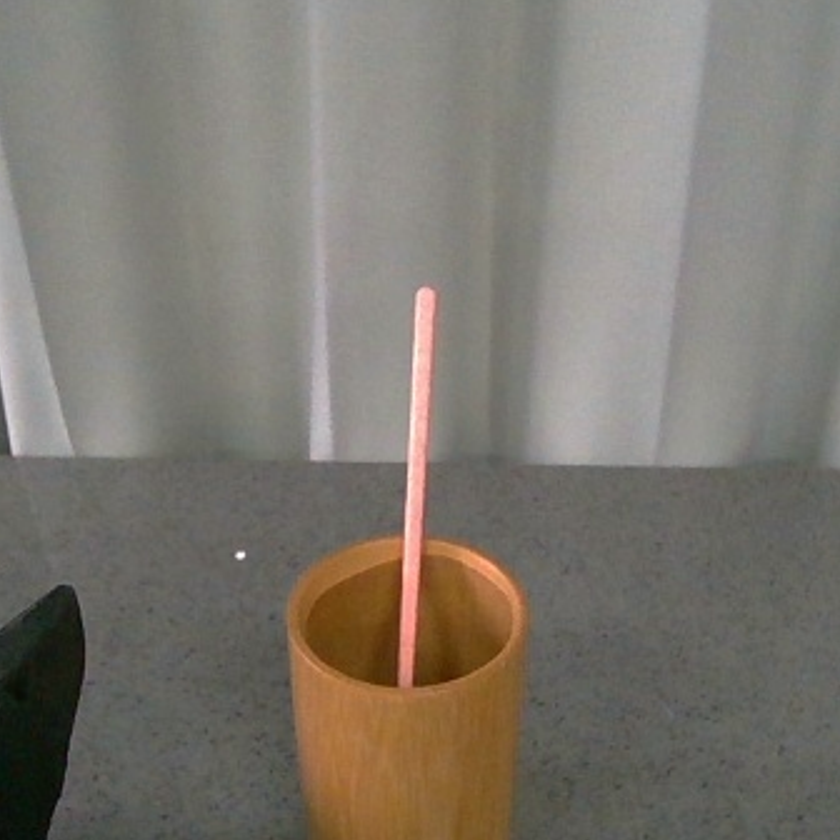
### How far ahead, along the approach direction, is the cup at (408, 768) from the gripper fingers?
5.5 in.

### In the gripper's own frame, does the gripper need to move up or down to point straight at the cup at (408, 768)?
Down.

